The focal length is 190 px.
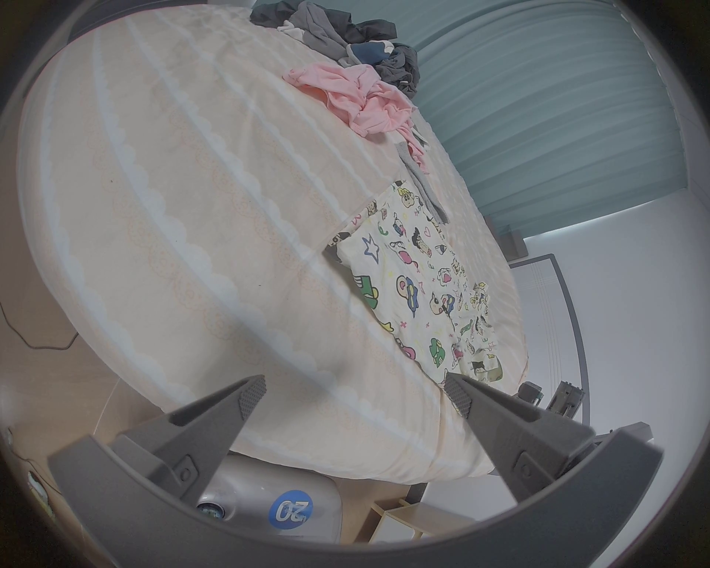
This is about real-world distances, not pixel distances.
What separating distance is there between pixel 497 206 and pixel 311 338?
1863 mm

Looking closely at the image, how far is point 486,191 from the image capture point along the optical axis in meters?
1.262

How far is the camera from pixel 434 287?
0.333m

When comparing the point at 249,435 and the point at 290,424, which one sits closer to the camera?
the point at 249,435

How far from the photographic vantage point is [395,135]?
39.1cm

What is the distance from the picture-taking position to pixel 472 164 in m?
1.153

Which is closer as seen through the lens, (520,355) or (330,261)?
(330,261)

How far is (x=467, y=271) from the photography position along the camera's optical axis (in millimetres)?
531

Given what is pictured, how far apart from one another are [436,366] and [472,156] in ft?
5.099

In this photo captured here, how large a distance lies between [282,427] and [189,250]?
0.498ft

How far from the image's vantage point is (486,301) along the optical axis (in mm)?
585

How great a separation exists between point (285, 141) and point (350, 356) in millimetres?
249

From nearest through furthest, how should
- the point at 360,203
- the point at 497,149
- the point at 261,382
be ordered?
the point at 261,382 < the point at 360,203 < the point at 497,149

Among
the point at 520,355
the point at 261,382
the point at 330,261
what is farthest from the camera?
the point at 520,355

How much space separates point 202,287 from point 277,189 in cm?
11.4

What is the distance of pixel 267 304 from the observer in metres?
0.141

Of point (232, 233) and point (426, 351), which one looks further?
point (426, 351)

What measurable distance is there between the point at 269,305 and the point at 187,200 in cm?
10.5

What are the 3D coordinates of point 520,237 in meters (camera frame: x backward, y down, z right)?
(-1.392, -0.432, 1.527)

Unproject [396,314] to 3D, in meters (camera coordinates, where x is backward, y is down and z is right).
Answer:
(-0.213, 0.034, 0.048)

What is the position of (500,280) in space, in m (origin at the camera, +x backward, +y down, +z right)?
(-0.837, -0.021, 0.748)

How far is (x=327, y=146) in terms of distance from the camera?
23.3cm

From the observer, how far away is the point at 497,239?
1.442m
